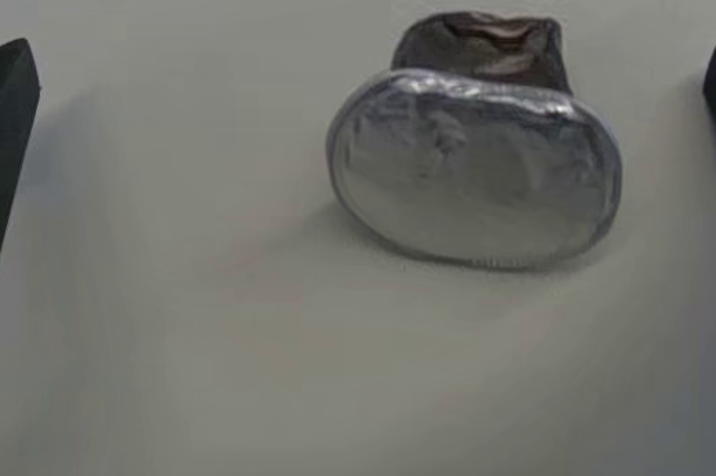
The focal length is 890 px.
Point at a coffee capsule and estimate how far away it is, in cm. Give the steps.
Location: (475, 158)
Endpoints: (329, 126), (618, 151)
Size in pixels = sqrt((618 - 329)**2 + (151 - 126)**2) = 290 px
Real size ~ 3.4 cm
Depth = focal length * real size / size in pixels = 890 * 3.4 / 290 = 10.4 cm
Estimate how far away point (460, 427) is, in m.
0.117
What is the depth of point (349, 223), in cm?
12.8
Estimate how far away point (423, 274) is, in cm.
12.5
